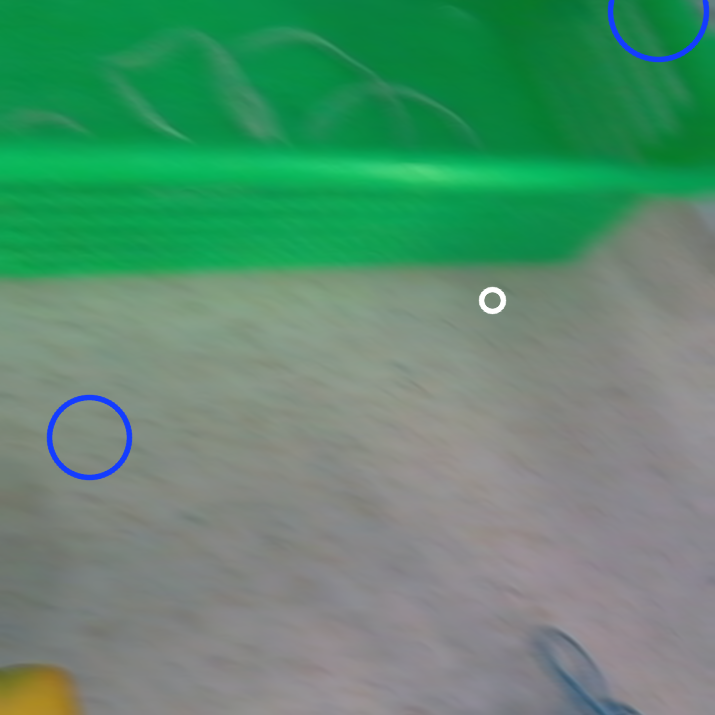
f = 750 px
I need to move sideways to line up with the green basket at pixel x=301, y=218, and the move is 5.4 cm to the left.
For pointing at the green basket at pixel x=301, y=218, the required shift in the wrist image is up.
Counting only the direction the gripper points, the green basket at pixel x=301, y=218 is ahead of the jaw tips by 21.5 cm.
